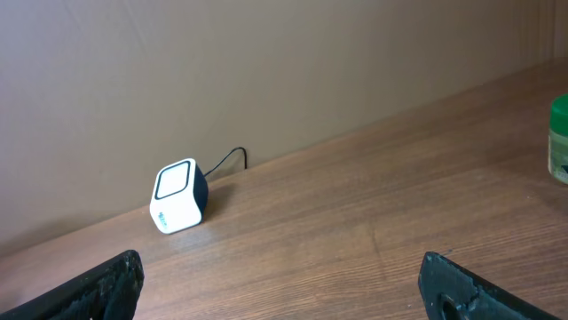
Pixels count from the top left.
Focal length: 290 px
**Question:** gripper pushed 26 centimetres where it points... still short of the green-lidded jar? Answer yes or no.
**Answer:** no

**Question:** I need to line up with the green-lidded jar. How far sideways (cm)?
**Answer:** right 27.2 centimetres

